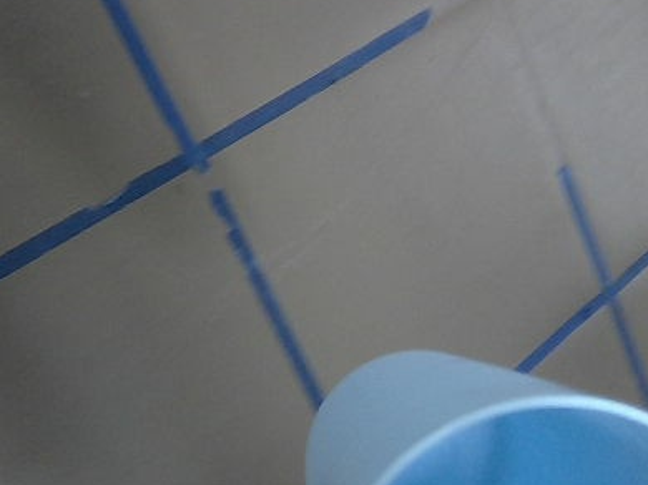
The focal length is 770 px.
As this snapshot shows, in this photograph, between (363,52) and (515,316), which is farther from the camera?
(515,316)

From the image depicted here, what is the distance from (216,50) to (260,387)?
0.212 m

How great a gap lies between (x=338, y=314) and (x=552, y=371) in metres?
0.181

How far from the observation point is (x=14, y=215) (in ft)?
1.361

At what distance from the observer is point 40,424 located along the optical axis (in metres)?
0.416

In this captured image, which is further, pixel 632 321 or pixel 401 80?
pixel 632 321

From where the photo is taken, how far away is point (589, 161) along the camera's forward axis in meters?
0.592

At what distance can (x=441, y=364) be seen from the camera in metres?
0.209

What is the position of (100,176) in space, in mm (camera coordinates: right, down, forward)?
(-132, -39, 448)

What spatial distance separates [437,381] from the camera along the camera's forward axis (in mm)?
192

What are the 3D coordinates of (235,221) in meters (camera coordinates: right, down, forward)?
(-0.056, -0.013, 0.477)

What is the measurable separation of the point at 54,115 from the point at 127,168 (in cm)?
5.1

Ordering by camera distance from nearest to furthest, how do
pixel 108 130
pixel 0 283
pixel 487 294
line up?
pixel 0 283 → pixel 108 130 → pixel 487 294

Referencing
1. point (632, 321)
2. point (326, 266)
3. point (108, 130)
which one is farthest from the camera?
point (632, 321)

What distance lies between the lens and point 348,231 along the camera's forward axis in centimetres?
51.1

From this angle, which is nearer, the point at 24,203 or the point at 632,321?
the point at 24,203

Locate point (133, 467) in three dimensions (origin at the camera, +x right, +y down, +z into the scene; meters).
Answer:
(-0.114, 0.135, 0.450)

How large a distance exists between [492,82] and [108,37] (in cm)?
26.4

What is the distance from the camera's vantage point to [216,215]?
0.471 meters

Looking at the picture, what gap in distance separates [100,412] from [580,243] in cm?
37.0

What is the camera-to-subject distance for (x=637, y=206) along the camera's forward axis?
620 mm

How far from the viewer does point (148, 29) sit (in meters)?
0.444
